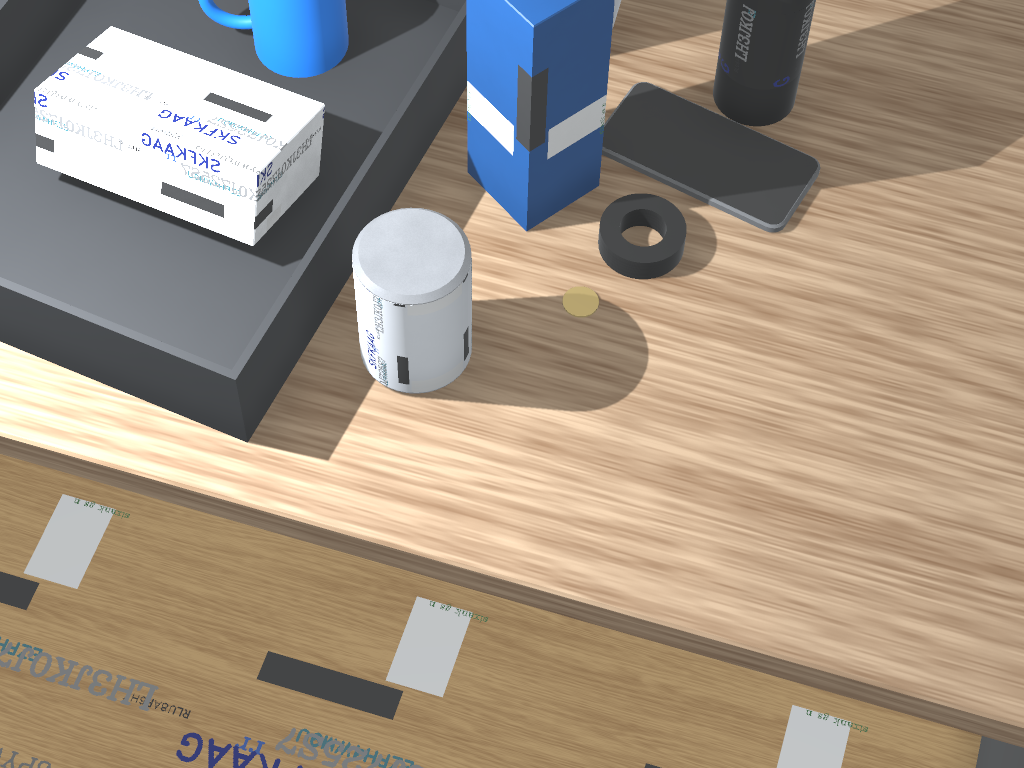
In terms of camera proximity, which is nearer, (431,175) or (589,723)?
(431,175)

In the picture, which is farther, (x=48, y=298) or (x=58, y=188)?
(x=58, y=188)

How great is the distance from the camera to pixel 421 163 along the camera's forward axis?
54.50 inches

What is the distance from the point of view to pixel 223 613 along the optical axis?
1.95 metres

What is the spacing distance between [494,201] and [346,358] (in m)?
0.16

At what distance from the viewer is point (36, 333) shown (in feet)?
4.15

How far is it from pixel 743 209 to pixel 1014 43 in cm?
26.9

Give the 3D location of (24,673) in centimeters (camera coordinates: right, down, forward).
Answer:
(-47.6, 28.2, 190.7)

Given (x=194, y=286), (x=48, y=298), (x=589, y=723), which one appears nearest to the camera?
(x=48, y=298)

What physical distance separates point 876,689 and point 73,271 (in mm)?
598

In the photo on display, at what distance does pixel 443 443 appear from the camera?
1261 mm

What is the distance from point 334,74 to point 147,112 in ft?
0.57

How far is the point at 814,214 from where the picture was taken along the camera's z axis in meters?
1.36

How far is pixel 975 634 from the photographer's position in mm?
1193

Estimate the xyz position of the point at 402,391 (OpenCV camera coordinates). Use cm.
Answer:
(-7.1, 0.5, 127.5)

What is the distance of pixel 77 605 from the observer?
1947 mm

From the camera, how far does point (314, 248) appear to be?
1.25m
